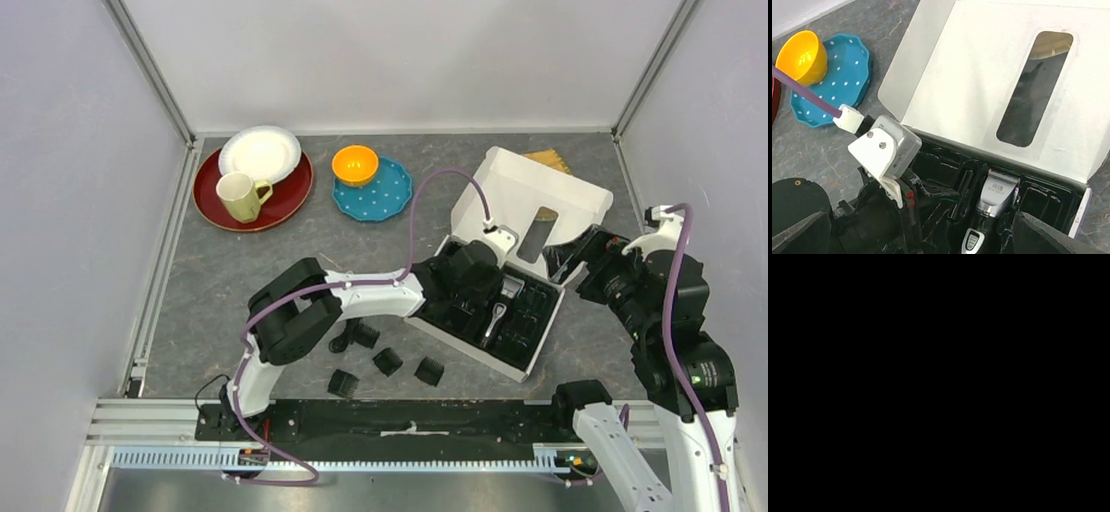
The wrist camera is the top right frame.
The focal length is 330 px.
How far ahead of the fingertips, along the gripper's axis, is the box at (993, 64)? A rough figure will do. 30 cm
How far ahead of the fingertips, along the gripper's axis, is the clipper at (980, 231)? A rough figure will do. 12 cm
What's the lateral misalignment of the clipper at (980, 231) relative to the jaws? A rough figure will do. Right: 7 cm
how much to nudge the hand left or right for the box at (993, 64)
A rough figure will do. Right: 9 cm
